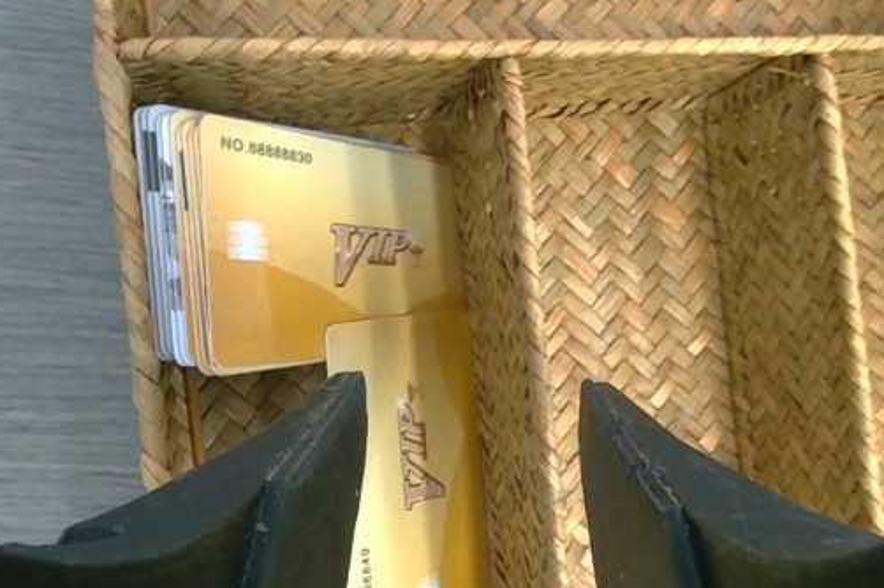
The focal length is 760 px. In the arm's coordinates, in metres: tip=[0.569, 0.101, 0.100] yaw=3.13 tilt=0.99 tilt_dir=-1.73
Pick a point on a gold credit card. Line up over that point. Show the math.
Gold credit card: at (418, 576)
Going straight down, the gripper lands at: (424, 386)
Error right in the image ≈ -0.001 m
Error up in the image ≈ -0.049 m
Image right, in the arm's axes = (cos(yaw), sin(yaw)) = (cos(3.13), sin(3.13)) = (-1.000, 0.012)
Image up, in the arm's axes = (-sin(yaw), cos(yaw)) = (-0.012, -1.000)
Move = error right * image right + error up * image up = -0.001 * (-1.000, 0.012) + (-0.049) * (-0.012, -1.000) = (0.002, 0.049) m
Goal = tip + move = (0.569, 0.101) + (0.002, 0.049) = (0.571, 0.150) m
Distance to move = sqrt(0.002^2 + 0.049^2) = 0.049 m
Already lined up (within 0.02 m)? 0.049 >= 0.02, so no
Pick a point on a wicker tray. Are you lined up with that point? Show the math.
Wicker tray: at (780, 220)
Going straight down, the gripper lands at: (424, 386)
Error right in the image ≈ 0.098 m
Error up in the image ≈ 0.046 m
Image right, in the arm's axes = (cos(yaw), sin(yaw)) = (cos(3.13), sin(3.13)) = (-1.000, 0.012)
Image up, in the arm's axes = (-sin(yaw), cos(yaw)) = (-0.012, -1.000)
Move = error right * image right + error up * image up = 0.098 * (-1.000, 0.012) + 0.046 * (-0.012, -1.000) = (-0.099, -0.045) m
Goal = tip + move = (0.569, 0.101) + (-0.099, -0.045) = (0.470, 0.056) m
Distance to move = sqrt((-0.099)^2 + (-0.045)^2) = 0.109 m
Lined up (within 0.02 m)? 0.109 >= 0.02, so no
